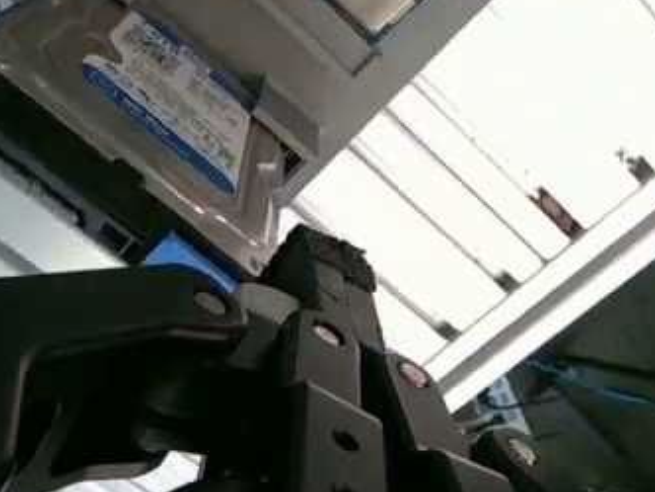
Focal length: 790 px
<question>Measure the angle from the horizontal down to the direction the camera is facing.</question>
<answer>63 degrees</answer>
